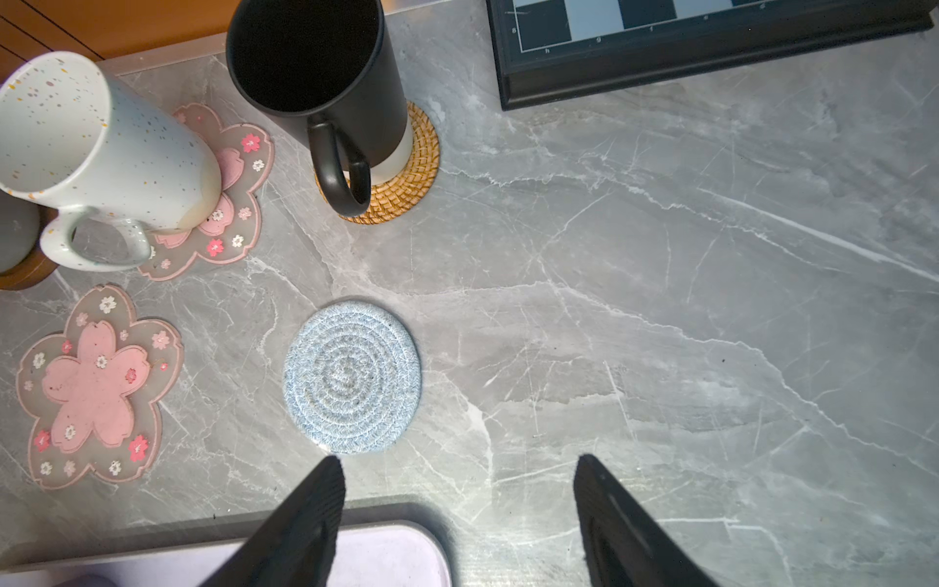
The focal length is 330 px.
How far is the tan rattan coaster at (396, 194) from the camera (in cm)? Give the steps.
True span: about 9.1 cm
Opposite edges: (372, 224), (431, 124)
Apparent span = sqrt((431 - 372)^2 + (224 - 124)^2) = 116 px
Depth = focal length * true span / apparent span = 330 * 9.1 / 116 = 25.9 cm
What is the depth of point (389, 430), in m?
0.238
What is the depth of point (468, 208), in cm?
26.3
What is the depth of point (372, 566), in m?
0.228
